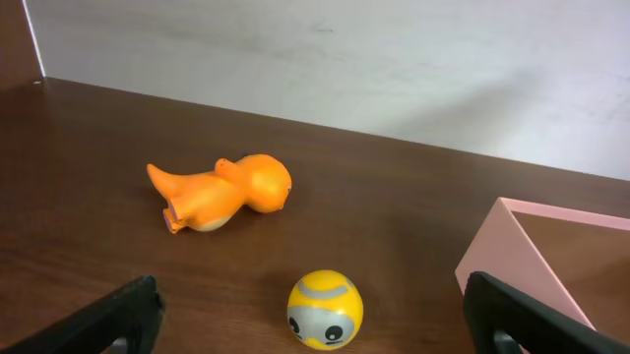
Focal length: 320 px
With the camera looking straight north, which compass direction, east or west, leads from the yellow ball toy at pixel [325, 308] toward the orange toy at pixel [207, 196]? -> west
A pointer held at the orange toy at pixel [207, 196] should indicate the yellow ball toy at pixel [325, 308]. Which way in the image does it aim horizontally, right or left? -> right
